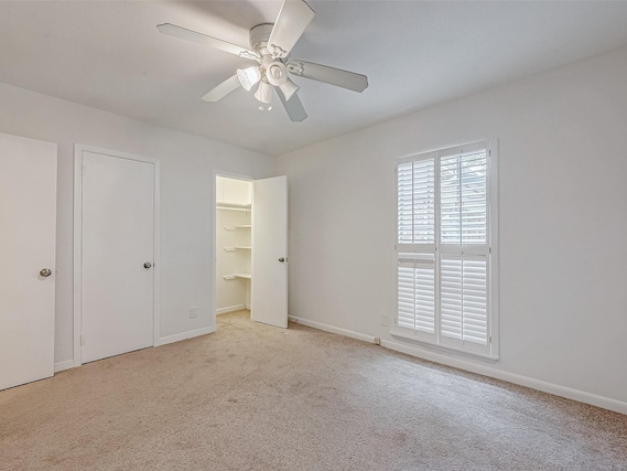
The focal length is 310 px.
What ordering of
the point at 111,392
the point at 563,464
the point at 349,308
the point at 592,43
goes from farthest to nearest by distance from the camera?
the point at 349,308
the point at 111,392
the point at 592,43
the point at 563,464

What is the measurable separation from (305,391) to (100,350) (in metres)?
2.17

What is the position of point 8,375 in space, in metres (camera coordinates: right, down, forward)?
(-2.43, 1.12, 2.52)

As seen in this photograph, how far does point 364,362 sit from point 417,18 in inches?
109

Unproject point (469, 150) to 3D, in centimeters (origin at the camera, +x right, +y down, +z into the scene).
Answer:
(141, -76, 275)

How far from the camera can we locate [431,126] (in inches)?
120

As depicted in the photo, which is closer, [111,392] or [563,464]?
[563,464]

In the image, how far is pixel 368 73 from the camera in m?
2.40

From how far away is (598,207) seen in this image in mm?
2159

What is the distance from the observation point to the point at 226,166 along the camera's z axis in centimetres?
420

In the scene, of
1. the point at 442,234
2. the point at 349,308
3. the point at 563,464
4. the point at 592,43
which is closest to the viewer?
the point at 563,464

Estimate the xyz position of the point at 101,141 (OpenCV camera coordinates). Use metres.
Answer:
(-2.12, -0.94, 3.15)

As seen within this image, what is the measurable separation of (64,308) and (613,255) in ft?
14.7

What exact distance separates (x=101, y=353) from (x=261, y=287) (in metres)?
1.96

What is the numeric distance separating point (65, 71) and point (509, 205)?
369 cm

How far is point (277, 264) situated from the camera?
4.27m

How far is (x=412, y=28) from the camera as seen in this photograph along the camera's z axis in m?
1.88

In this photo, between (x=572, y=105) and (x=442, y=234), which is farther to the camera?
(x=442, y=234)

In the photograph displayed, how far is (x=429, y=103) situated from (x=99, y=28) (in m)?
2.62

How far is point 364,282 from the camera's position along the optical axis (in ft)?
11.9

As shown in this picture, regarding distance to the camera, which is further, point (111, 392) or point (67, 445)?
point (111, 392)

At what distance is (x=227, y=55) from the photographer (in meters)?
2.18

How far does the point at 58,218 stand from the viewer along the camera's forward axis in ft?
9.47
